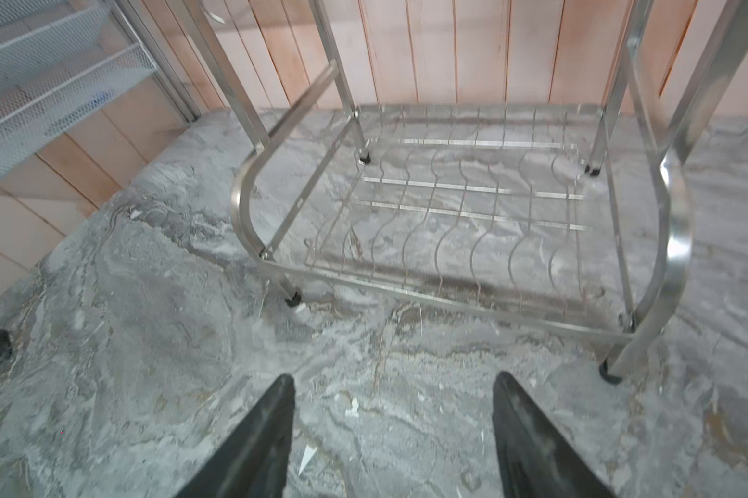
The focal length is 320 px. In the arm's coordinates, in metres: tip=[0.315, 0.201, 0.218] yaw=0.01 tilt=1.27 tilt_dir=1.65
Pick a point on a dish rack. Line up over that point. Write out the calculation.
Dish rack: pixel (454, 207)
Where the gripper would land: (457, 494)
Gap right in the image ≈ 0.030 m
Gap up in the image ≈ 0.271 m
Image right, in the arm's axes = (cos(yaw), sin(yaw)) = (cos(0.01), sin(0.01)) = (1.000, 0.010)
Image up, in the arm's axes = (-sin(yaw), cos(yaw)) = (-0.010, 1.000)
Move = gap right × image right + gap up × image up = 0.030 × (1.000, 0.010) + 0.271 × (-0.010, 1.000) = (0.027, 0.271) m
Target = tip + move = (0.315, 0.201) + (0.027, 0.271) = (0.342, 0.472) m
Distance to move = √(0.027² + 0.271²) = 0.272 m
Lined up before moving (within 0.02 m)? 0.272 ≥ 0.02, so no
